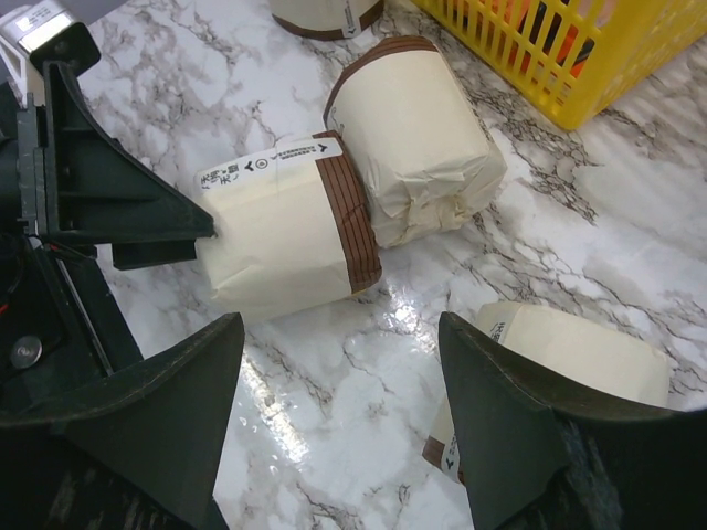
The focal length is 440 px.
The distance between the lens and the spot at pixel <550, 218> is 14.4 in.
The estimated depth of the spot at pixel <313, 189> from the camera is 10.9 in.
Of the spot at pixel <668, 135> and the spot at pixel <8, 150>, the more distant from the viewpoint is the spot at pixel <668, 135>.
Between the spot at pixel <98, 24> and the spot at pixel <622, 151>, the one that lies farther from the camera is the spot at pixel <98, 24>.
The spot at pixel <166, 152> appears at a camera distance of 17.5 in.
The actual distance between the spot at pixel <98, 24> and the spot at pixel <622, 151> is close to 23.5 in.
